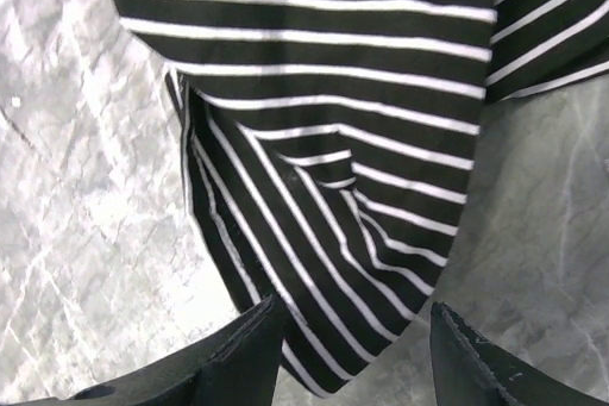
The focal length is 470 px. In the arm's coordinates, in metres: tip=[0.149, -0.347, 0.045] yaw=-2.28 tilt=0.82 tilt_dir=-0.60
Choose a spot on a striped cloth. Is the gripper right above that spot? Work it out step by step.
Striped cloth: pixel (330, 87)
Where the gripper would land: (357, 309)
Offset right in the image ~ -0.006 m
Offset up in the image ~ 0.067 m
Image right, in the arm's axes = (cos(yaw), sin(yaw)) = (cos(-2.28), sin(-2.28)) = (-0.651, -0.759)
Image up, in the arm's axes = (-sin(yaw), cos(yaw)) = (0.759, -0.651)
Move = offset right * image right + offset up * image up = -0.006 * (-0.651, -0.759) + 0.067 * (0.759, -0.651) = (0.055, -0.039) m
Target = tip + move = (0.149, -0.347) + (0.055, -0.039) = (0.204, -0.386) m
Distance to move = sqrt(0.055**2 + (-0.039)**2) = 0.067 m
Lined up (within 0.02 m)? 0.067 >= 0.02, so no
